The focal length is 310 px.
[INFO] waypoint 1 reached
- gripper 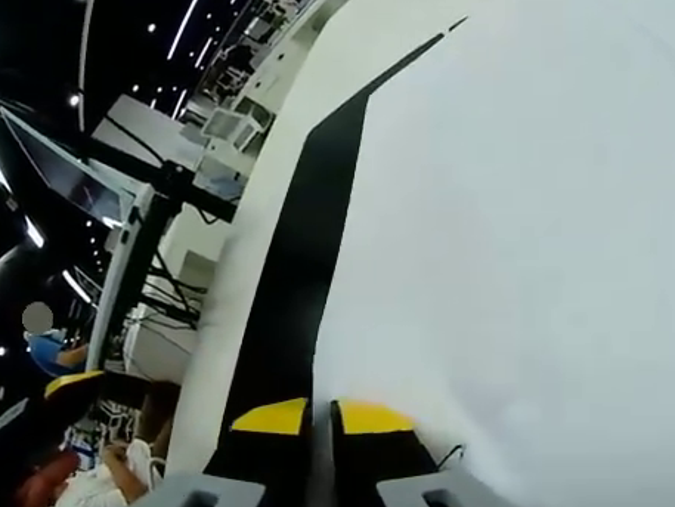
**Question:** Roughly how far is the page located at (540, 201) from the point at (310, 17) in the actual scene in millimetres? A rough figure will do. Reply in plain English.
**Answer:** Measured point to point, the page located at (540, 201) and the point at (310, 17) are 2566 millimeters apart.

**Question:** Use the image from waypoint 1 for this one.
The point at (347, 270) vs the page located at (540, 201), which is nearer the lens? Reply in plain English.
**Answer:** Between the point at (347, 270) and the page located at (540, 201), the one more in the foreground is the page located at (540, 201).

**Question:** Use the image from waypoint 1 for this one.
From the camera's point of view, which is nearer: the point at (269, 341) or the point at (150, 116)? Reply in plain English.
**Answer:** Out of the point at (269, 341) and the point at (150, 116), closest to the camera is the point at (269, 341).

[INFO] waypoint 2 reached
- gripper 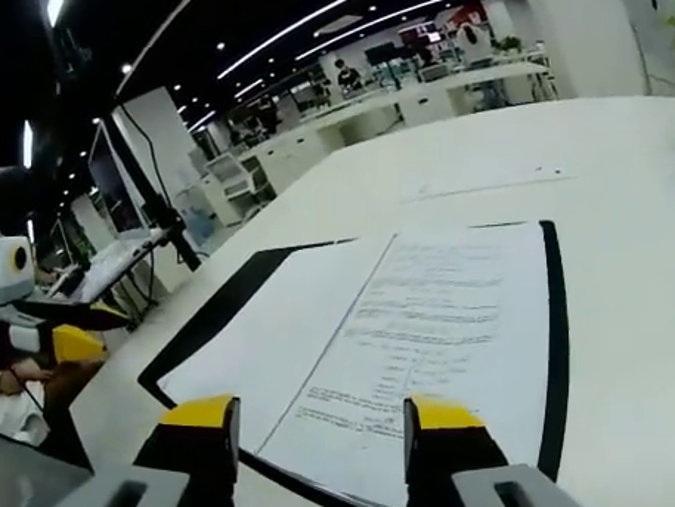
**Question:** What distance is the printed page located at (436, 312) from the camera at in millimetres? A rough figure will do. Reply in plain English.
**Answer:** Seen from the camera, the printed page located at (436, 312) lies at a depth of 252 millimeters.

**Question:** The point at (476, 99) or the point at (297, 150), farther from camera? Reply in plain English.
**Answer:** Between the point at (476, 99) and the point at (297, 150), the greater distance from the camera belongs to the point at (476, 99).

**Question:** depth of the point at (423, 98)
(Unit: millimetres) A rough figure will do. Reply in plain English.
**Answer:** The point at (423, 98) appears at a camera distance of 2033 millimeters.

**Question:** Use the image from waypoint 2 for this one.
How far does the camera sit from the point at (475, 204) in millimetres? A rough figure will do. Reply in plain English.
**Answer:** The camera sees the point at (475, 204) at a depth of 396 millimeters.

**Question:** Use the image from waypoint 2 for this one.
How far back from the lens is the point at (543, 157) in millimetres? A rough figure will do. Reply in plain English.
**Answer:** The camera sees the point at (543, 157) at a depth of 432 millimeters.

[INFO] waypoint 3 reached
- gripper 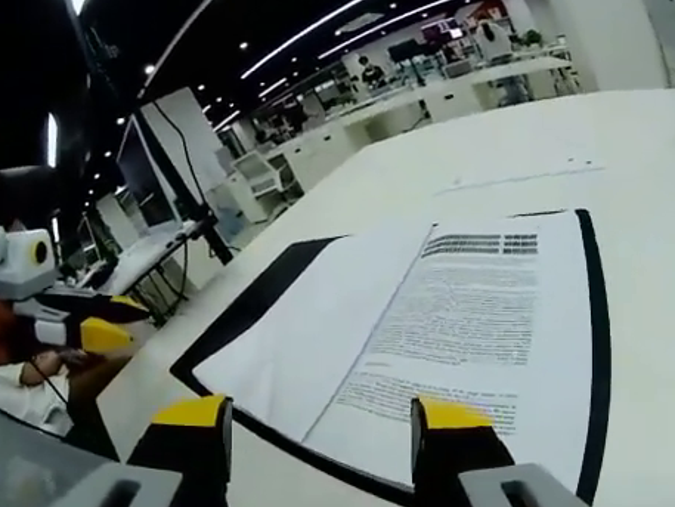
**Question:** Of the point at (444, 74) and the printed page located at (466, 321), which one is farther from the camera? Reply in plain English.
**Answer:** Of the two, the printed page located at (466, 321) and the point at (444, 74), the farther is the point at (444, 74).

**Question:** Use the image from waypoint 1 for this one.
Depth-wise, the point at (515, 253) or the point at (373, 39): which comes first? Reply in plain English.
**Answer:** The nearer to the camera, of the point at (515, 253) and the point at (373, 39), is the point at (515, 253).

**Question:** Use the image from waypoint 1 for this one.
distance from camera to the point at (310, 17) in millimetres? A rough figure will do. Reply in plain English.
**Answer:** The camera sees the point at (310, 17) at a depth of 1893 millimeters.

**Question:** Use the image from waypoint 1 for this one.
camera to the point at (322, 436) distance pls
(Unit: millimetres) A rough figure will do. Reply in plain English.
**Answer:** From where the picture was taken, the point at (322, 436) is about 114 millimeters away.

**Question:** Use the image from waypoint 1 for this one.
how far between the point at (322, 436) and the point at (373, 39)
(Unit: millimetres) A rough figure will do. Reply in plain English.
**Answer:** The distance of the point at (322, 436) from the point at (373, 39) is about 389 millimeters.

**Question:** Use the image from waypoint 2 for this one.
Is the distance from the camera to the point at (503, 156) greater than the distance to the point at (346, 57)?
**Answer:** No

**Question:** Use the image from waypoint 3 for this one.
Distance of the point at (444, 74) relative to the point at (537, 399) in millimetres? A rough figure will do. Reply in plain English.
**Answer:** distance from the point at (537, 399) to the point at (444, 74) is roughly 4135 millimeters

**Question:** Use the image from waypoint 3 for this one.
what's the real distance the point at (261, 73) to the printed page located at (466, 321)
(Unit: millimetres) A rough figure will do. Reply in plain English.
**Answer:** The distance separating the point at (261, 73) and the printed page located at (466, 321) is roughly 6160 millimeters.

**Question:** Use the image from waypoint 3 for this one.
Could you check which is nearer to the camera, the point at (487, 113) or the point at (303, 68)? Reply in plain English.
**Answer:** Of the two, the point at (487, 113) and the point at (303, 68), the one nearest the camera is the point at (487, 113).

